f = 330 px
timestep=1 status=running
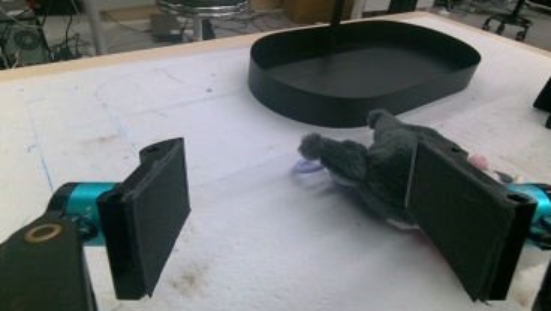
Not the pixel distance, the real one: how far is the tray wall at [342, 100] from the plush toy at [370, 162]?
Looks like 9.3 cm.
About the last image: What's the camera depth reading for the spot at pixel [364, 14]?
The camera is 217.7 cm from the spot at pixel [364, 14].
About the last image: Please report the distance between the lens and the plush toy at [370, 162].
Approximately 18.6 cm.
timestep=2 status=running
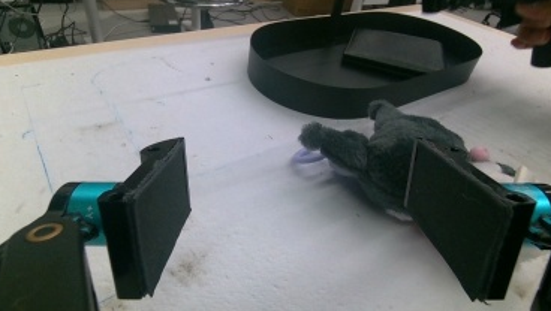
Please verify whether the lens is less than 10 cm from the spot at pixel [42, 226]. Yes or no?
yes
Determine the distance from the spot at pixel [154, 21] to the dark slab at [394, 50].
About 198.1 cm, straight-line.
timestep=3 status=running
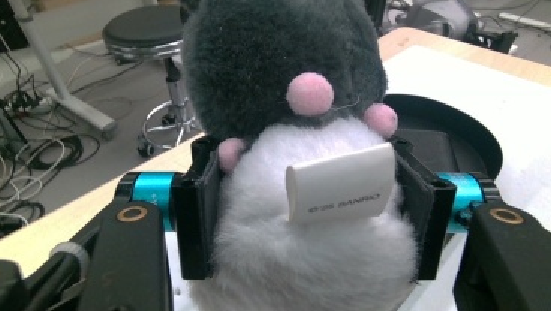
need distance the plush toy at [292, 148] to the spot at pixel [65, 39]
My estimate is 170.8 cm.
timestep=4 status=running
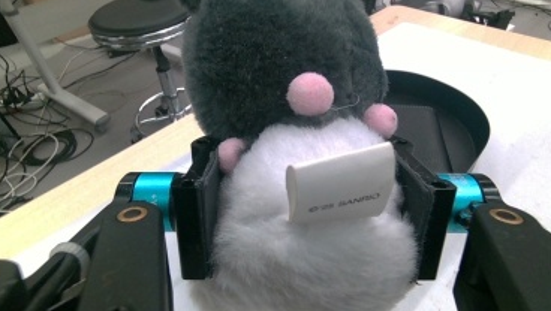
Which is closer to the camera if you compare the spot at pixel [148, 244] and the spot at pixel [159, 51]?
The spot at pixel [148, 244] is nearer the lens.
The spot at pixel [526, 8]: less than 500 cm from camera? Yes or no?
yes
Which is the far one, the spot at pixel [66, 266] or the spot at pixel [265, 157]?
The spot at pixel [265, 157] is further.
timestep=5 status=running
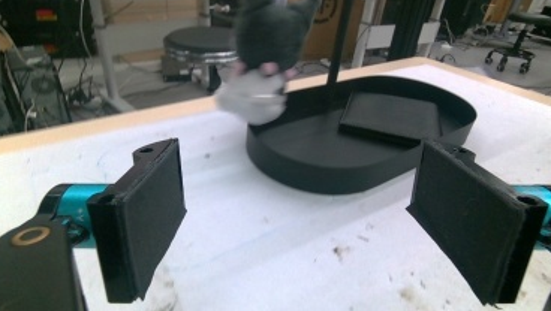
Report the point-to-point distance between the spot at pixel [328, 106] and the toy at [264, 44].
Around 16.0 cm.
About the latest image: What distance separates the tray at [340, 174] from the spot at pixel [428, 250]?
It comes to 8.6 cm.
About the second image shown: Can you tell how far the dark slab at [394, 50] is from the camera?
The dark slab at [394, 50] sits about 38.4 cm away.
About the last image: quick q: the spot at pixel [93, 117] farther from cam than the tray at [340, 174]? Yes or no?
yes
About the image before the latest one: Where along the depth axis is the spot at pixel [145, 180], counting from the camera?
It's 8.8 cm away.
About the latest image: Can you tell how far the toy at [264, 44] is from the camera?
About 28.8 cm from the camera.
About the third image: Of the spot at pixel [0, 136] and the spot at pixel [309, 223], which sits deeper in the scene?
That's the spot at pixel [0, 136].
